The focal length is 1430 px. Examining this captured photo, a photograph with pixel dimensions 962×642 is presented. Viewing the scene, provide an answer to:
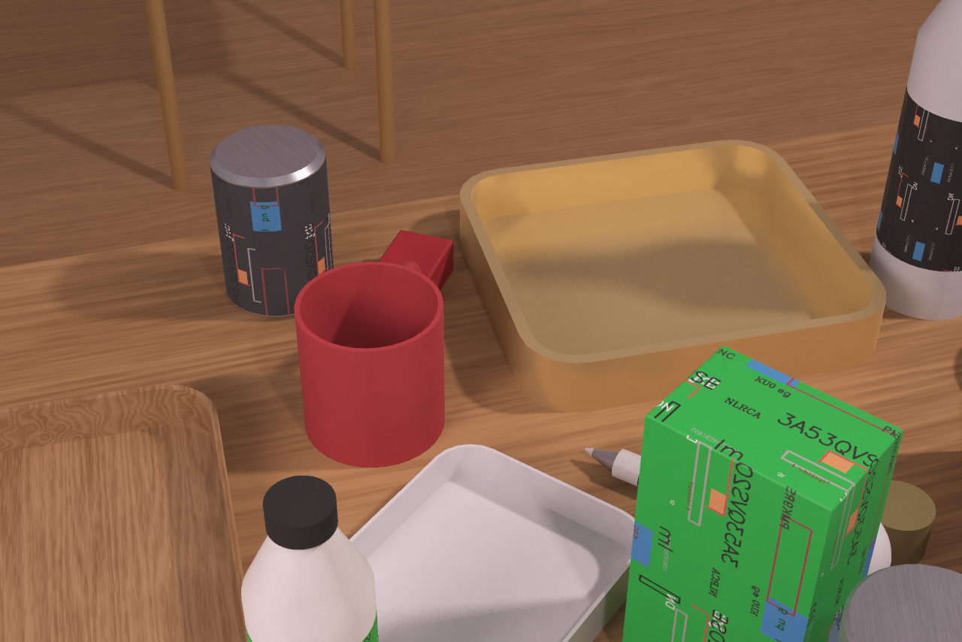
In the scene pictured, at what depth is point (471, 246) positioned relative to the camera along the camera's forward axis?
985 millimetres

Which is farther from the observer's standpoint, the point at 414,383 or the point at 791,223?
the point at 791,223

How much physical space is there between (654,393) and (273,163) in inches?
11.00

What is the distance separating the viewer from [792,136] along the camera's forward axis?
107.43 inches

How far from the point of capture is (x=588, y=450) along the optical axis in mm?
841

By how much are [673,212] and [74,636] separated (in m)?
0.532

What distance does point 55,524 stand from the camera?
2.626 ft

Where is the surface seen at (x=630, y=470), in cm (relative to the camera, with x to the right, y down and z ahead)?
(8.6, 8.6, 82.2)

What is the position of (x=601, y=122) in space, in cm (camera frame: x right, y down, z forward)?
(23.4, -38.4, 276.6)

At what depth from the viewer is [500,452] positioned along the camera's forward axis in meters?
0.815

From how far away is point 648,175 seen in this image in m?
1.059

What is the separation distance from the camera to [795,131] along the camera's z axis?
2.742 metres

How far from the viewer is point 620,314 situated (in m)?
0.956

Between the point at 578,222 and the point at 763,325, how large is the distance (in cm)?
16.9

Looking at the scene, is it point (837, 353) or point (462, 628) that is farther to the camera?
point (837, 353)

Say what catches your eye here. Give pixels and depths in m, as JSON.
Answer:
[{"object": "bottle", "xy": [307, 572], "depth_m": 0.586}, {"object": "mug", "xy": [371, 385], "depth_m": 0.803}]

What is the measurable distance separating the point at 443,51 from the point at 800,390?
2.442 meters

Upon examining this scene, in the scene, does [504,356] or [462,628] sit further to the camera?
[504,356]
